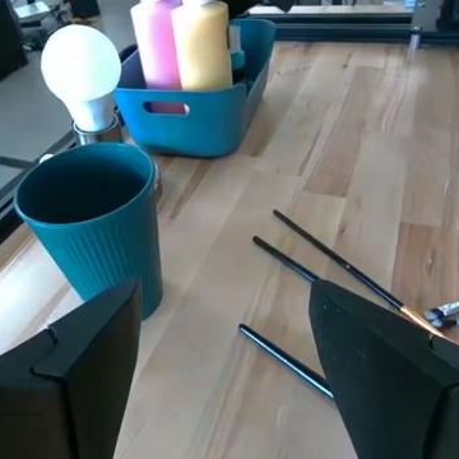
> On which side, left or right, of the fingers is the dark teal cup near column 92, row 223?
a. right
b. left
b
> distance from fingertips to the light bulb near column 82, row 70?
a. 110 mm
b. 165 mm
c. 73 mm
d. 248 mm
d
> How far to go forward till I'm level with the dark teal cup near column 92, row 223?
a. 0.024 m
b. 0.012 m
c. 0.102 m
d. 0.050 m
c
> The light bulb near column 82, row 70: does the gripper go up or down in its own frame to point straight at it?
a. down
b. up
b
